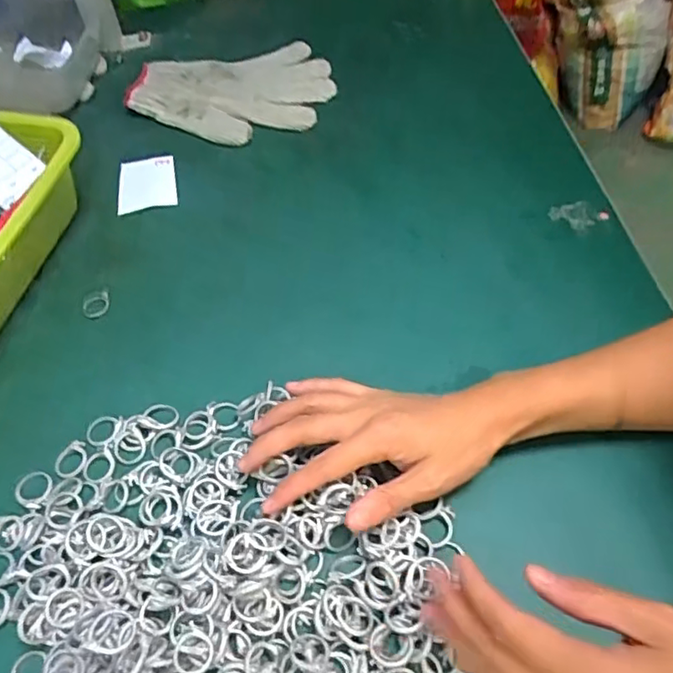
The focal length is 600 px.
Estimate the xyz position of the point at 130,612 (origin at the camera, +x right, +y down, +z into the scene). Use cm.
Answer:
(-11.4, 15.2, 31.9)

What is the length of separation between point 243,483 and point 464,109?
45.5 centimetres

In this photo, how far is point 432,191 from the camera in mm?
544

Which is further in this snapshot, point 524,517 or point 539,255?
point 539,255

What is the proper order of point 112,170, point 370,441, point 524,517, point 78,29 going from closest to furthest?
point 370,441 < point 524,517 < point 112,170 < point 78,29

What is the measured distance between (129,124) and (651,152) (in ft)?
5.055

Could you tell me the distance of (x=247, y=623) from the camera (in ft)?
1.014

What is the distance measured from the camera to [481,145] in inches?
22.62

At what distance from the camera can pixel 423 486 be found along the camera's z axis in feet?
1.079

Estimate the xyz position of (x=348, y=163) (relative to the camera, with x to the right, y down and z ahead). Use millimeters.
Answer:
(11, -159, 576)

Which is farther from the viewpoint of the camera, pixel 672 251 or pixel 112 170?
pixel 672 251

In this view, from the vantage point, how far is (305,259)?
516mm

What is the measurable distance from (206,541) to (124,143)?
436 millimetres

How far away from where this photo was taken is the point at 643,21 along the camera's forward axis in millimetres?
1672

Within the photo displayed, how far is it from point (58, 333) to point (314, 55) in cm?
41.6

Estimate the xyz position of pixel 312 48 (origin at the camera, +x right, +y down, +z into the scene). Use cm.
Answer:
(-2.6, -31.1, 68.5)

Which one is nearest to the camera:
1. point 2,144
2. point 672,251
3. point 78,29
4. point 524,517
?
point 524,517

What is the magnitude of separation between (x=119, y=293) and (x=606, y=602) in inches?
15.74

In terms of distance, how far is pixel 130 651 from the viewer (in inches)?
11.82

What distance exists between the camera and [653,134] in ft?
5.580

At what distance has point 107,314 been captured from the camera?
475 mm

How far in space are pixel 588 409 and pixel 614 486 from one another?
57 mm

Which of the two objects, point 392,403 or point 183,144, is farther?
point 183,144
